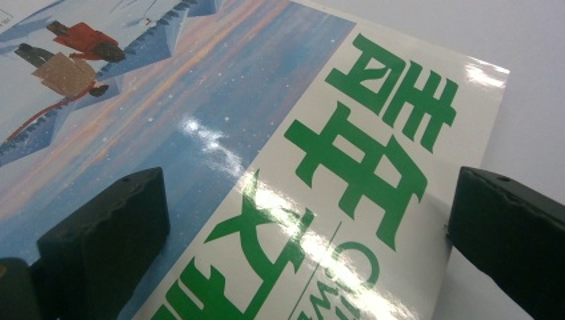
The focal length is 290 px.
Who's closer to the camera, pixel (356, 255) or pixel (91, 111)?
pixel (356, 255)
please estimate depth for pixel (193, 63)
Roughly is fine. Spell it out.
fourteen centimetres
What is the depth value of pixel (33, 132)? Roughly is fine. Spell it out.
twelve centimetres
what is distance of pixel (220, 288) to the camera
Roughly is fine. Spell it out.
nine centimetres
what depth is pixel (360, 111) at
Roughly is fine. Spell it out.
twelve centimetres
